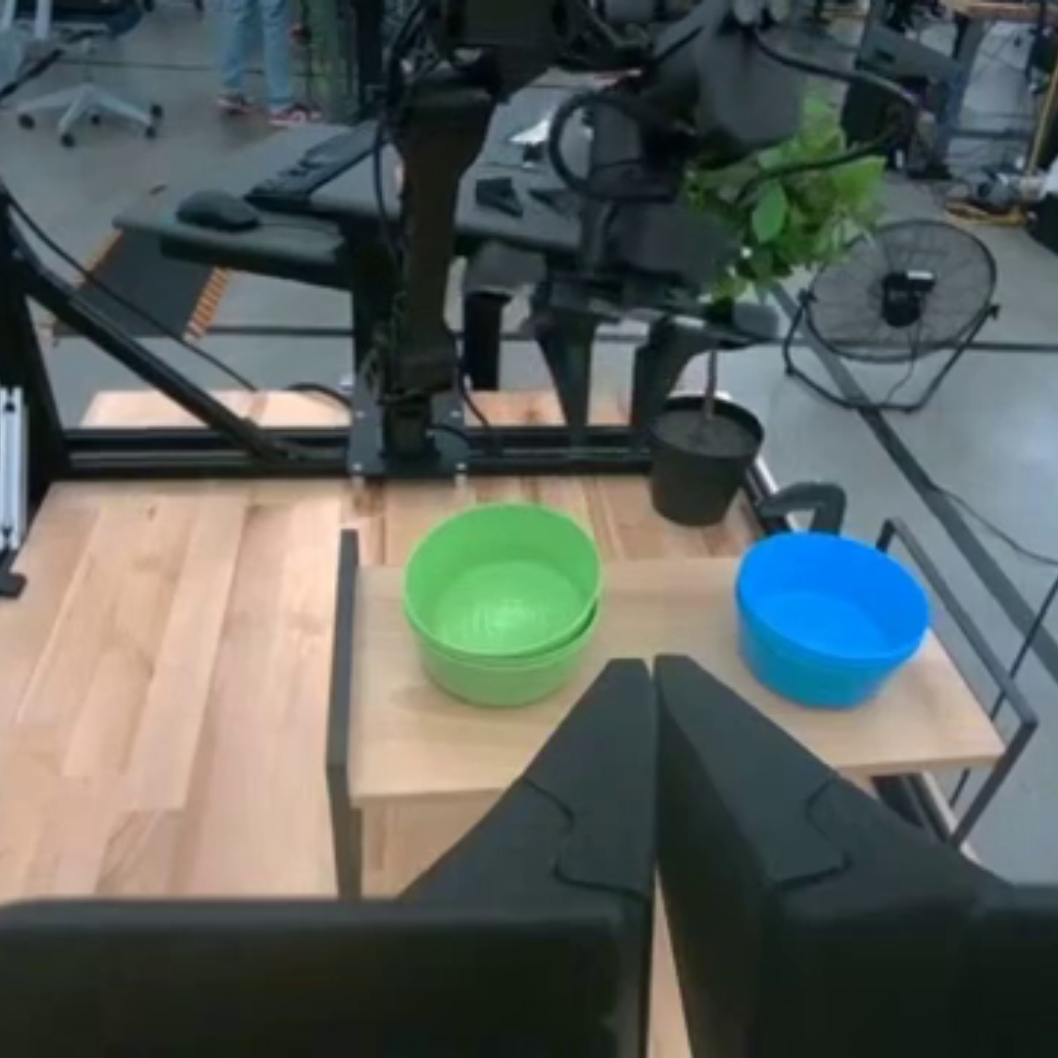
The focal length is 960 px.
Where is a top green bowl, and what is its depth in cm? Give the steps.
Pixel: (506, 568)
Endpoints: (407, 580), (601, 580)
Span in the image = 601 − 407 = 194 px
Physical span ≈ 12.1 cm
Depth = focal length × physical span ÷ span in the image = 960 × 12.1 ÷ 194 = 59.9 cm
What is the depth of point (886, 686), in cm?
60.6
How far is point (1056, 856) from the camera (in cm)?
167.8
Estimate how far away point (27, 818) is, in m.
0.646
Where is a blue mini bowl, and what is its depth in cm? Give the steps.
Pixel: (836, 603)
Endpoints: (742, 620), (930, 620)
Span in the image = 930 − 742 = 188 px
Physical span ≈ 11.4 cm
Depth = focal length × physical span ÷ span in the image = 960 × 11.4 ÷ 188 = 58.2 cm
